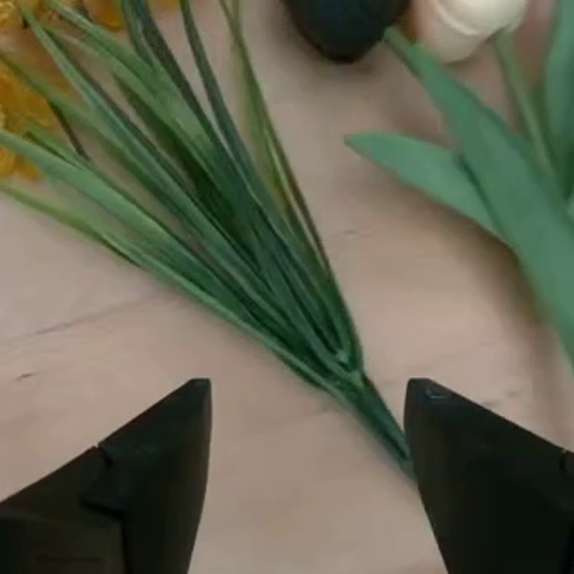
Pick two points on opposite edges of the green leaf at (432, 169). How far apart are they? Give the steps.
Real size: about 1.3 cm
Edges: (420, 190), (445, 150)
Size in the image = sqrt((445 - 420)^2 + (190 - 150)^2) = 47 px
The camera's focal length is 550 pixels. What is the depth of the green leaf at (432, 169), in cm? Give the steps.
Depth = focal length * real size / size in the image = 550 * 1.3 / 47 = 15.2 cm
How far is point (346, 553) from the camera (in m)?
0.150
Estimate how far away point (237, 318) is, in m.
0.150
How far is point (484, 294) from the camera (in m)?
0.161
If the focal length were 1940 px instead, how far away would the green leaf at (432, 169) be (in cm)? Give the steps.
Depth = focal length * real size / size in the image = 1940 * 1.3 / 47 = 53.7 cm
